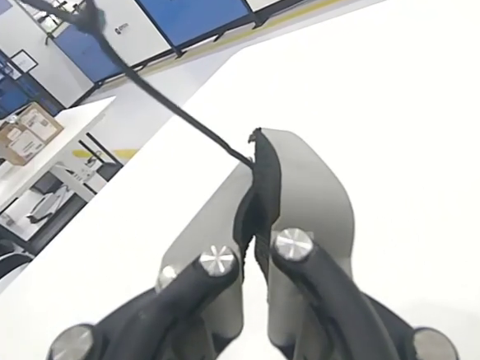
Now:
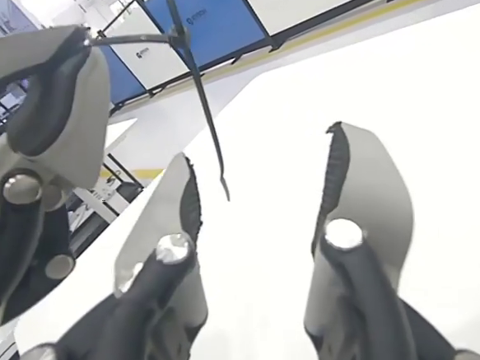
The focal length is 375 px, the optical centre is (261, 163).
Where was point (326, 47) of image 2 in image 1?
[310, 23]
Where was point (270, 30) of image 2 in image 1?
[253, 6]
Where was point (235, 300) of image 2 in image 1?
hidden
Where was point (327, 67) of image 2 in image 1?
[309, 40]
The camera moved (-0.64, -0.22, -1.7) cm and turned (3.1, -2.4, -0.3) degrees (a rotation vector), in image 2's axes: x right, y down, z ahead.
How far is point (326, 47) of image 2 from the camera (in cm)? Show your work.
In image 1: (310, 23)
Lens distortion: small
Corrected for the turn = (310, 23) rotated by (-3.1, 2.4, 0.3) degrees = (326, 45)
Parallax in y = 45 - 47 = -2 px, too small to triangulate
Estimated depth ≈ 238.4 cm
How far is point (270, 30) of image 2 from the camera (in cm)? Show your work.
In image 1: (253, 6)
Lens distortion: small
Corrected for the turn = (253, 6) rotated by (-3.1, 2.4, 0.3) degrees = (269, 29)
Parallax in x = 269 - 270 = -1 px, too small to triangulate
Estimated depth ≈ 304.7 cm
